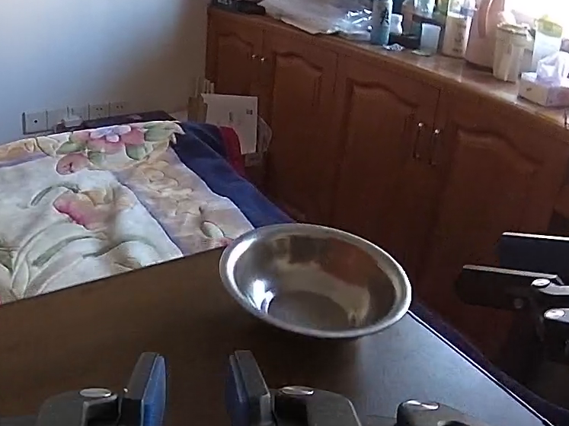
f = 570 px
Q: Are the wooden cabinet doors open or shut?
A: Shut
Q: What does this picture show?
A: A shiny metal bowl sits on a dark tabletop in front of black gripper fingers, with a floral bedspread and wooden cabinets topped with assorted items behind it.
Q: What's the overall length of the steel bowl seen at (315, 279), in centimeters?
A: 13 cm
